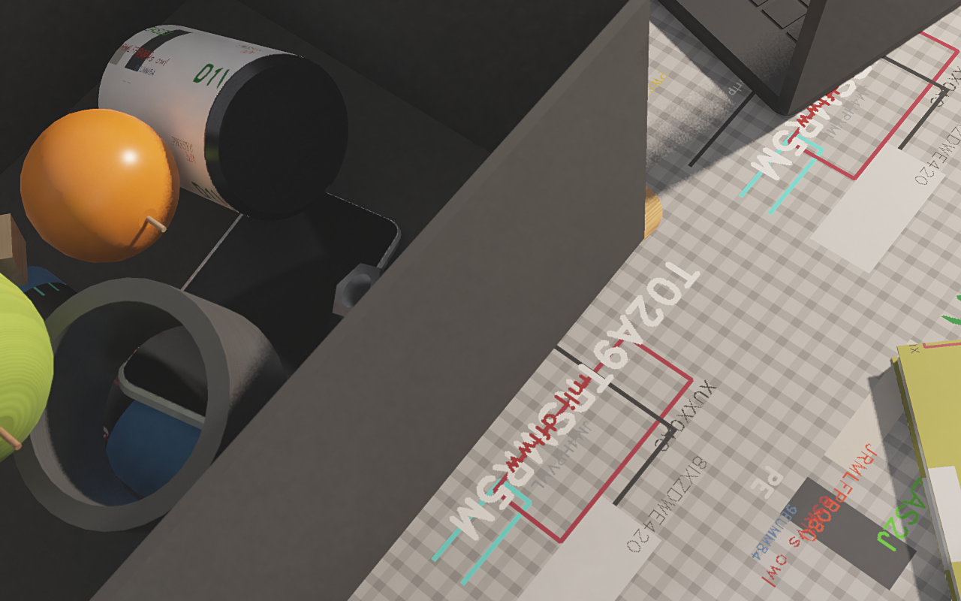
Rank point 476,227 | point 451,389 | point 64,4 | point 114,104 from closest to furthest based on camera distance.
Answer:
point 476,227
point 451,389
point 114,104
point 64,4

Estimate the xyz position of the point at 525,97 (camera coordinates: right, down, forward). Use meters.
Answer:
(0.020, -0.091, 0.546)

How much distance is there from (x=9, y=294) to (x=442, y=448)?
0.606ft

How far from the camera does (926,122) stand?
60.1 cm

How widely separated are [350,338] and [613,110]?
14.7cm

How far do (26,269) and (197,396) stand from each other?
0.114 metres

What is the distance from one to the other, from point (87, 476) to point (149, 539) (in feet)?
0.421

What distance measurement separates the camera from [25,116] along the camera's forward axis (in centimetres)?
63.5

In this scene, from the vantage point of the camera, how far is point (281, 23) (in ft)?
2.184

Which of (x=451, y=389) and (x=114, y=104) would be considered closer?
(x=451, y=389)

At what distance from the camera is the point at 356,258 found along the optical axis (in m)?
0.573

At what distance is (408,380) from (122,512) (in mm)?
113

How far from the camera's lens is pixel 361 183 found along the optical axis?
0.615 m

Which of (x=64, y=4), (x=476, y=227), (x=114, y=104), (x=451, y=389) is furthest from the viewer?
(x=64, y=4)

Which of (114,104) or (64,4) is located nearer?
(114,104)

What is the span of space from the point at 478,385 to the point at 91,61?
0.978 ft

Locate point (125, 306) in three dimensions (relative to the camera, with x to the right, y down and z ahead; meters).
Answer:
(-0.135, 0.002, 0.467)

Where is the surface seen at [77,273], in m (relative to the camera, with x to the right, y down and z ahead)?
(-0.200, -0.014, 0.609)

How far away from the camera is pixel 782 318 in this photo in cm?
56.1

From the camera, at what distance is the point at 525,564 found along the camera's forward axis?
0.520m

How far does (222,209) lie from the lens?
0.617 m

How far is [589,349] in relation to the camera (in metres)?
0.564

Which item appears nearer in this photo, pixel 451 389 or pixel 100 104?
pixel 451 389
